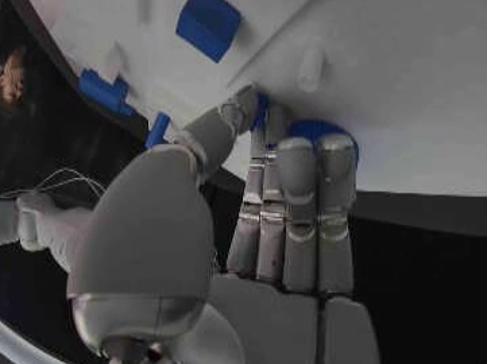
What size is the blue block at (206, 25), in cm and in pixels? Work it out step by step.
True size ~ 1.9 cm
Edge pixels: (193, 44), (224, 0)
Size in pixels = sqrt((224 - 193)**2 + (44 - 0)**2) = 54 px
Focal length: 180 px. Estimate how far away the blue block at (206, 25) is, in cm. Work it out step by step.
Distance from the camera = focal length * true size / size in pixels = 180 * 1.9 / 54 = 6.3 cm
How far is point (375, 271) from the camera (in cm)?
35.7
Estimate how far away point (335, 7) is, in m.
0.048
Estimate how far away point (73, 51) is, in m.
0.144
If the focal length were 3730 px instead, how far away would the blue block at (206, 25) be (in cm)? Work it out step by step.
Distance from the camera = focal length * true size / size in pixels = 3730 * 1.9 / 54 = 131.2 cm
